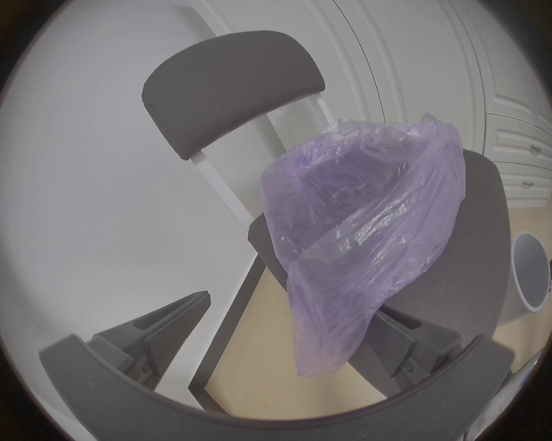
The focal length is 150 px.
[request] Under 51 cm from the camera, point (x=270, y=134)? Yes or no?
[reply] no
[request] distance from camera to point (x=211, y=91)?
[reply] 18.7 cm
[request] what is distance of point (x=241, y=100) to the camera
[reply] 21.5 cm
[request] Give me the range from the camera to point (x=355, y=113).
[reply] 38.4 cm
